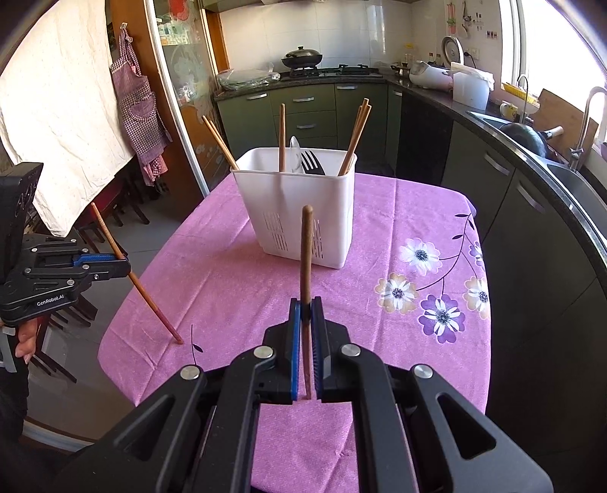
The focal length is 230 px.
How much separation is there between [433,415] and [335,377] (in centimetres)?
3.6

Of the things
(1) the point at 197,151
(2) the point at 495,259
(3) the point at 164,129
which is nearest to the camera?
(2) the point at 495,259

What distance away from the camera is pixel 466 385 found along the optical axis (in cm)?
19.4

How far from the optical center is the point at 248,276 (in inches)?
13.78

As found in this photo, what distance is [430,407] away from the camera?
0.164 ft

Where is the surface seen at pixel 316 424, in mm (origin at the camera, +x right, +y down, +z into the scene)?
(17, 188, 202)

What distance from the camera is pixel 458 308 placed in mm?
264

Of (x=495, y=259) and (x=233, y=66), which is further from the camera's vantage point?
(x=233, y=66)

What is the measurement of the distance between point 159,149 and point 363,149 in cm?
150.6

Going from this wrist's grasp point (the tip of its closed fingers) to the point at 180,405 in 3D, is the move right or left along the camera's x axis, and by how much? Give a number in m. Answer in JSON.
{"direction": "left", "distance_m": 0.038}

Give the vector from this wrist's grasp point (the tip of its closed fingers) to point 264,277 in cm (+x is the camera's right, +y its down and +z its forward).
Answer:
(-5.6, 0.4, 21.6)

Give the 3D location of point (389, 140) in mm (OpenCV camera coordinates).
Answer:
(683, -858, 1583)

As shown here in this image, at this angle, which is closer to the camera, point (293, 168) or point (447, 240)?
point (293, 168)

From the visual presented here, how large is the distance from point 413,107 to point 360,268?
1.219m

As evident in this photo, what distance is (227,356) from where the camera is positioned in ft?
0.876

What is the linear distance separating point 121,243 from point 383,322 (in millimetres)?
2200

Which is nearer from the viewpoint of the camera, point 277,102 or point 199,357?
point 199,357

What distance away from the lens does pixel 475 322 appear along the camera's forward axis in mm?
244

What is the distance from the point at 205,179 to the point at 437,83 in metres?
1.576

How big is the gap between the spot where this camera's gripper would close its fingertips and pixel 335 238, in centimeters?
17.0

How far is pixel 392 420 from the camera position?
0.048 meters

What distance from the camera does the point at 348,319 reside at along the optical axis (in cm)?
28.4

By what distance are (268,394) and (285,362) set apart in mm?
15

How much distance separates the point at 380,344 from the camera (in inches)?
10.03

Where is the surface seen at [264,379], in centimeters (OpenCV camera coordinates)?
(-1.2, 4.4, 7.0)

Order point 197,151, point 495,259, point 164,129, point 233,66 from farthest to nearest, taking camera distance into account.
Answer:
1. point 233,66
2. point 197,151
3. point 164,129
4. point 495,259

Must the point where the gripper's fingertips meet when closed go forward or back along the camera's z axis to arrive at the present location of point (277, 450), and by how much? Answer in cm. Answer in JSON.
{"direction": "forward", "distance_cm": 5.5}
